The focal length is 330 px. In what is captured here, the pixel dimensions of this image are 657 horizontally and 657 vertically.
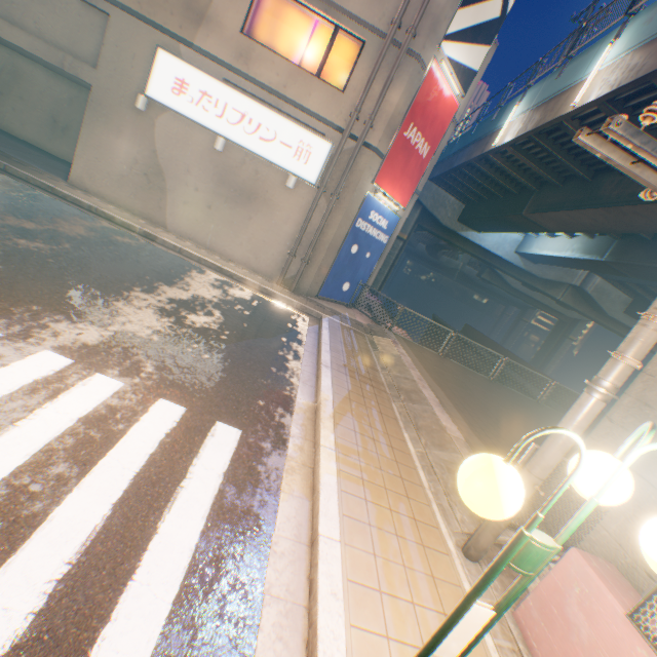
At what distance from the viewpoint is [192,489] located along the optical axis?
3.19 metres

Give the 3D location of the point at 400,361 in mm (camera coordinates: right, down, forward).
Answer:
(2129, 982, 9664)

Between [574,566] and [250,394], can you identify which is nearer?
[574,566]

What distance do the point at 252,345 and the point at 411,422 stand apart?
140 inches

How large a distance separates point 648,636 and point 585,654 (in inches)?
26.3

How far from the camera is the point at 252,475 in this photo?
3691 mm

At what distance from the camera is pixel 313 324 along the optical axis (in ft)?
34.2

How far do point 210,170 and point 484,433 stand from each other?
38.6 ft

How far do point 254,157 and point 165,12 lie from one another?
4.79 m

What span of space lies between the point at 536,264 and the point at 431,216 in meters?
9.48

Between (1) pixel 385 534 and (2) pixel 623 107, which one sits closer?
(1) pixel 385 534

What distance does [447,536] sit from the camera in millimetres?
3961

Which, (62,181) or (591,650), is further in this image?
(62,181)

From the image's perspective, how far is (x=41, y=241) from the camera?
668 cm

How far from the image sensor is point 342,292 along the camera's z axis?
14.2m

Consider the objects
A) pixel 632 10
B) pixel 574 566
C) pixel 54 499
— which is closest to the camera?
pixel 54 499

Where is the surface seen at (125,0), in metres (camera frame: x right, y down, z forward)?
(-6.28, -10.16, 10.18)

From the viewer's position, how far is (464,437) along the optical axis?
662 centimetres

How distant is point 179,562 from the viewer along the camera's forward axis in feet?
8.41

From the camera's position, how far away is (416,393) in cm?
773

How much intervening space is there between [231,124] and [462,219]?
19021mm

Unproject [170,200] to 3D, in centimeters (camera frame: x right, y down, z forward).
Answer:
(-567, -460, 1183)

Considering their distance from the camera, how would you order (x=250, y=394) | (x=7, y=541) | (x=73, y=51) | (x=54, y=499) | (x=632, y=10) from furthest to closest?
1. (x=73, y=51)
2. (x=632, y=10)
3. (x=250, y=394)
4. (x=54, y=499)
5. (x=7, y=541)
